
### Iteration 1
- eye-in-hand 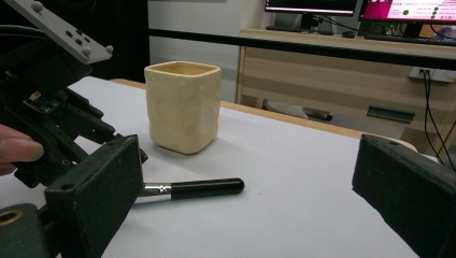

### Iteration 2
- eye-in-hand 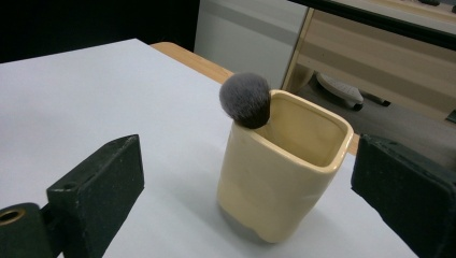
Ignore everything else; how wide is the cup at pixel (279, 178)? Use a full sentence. Side to side, the width of the cup at pixel (279, 178) is about 7.9 cm.
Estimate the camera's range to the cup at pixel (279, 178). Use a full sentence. Measured from the camera, the cup at pixel (279, 178) is 16.4 cm away.
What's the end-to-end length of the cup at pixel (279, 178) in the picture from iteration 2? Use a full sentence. From one end to the other, the cup at pixel (279, 178) in the picture from iteration 2 is roughly 13.1 cm.
